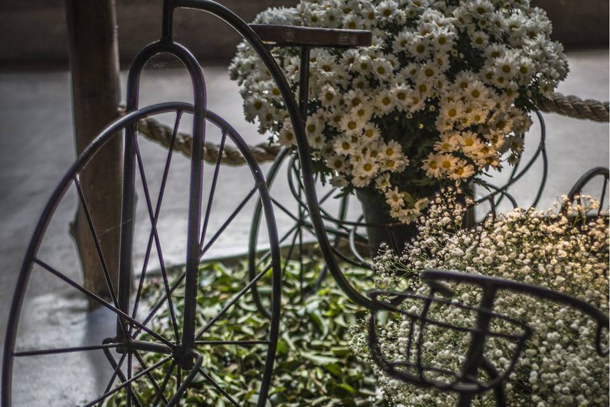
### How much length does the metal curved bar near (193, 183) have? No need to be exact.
~1 foot.

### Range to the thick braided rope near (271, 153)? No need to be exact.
~5 feet.

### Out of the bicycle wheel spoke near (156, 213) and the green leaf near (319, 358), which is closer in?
The bicycle wheel spoke.

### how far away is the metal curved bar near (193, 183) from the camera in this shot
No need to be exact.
~3 feet.

